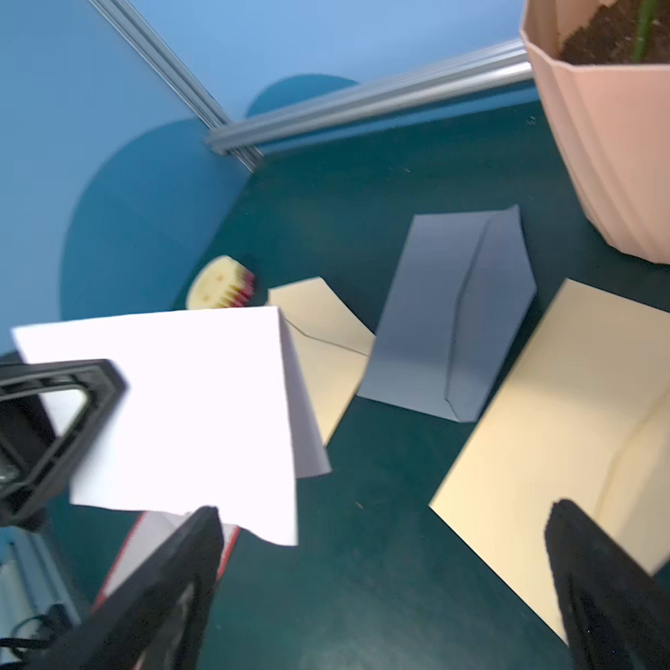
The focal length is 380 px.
For the paper at (x=607, y=426) to get to the yellow envelope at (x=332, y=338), it must be dragged across the image to the left.
Distance to the camera of the paper at (x=607, y=426), compared with the yellow envelope: closer.
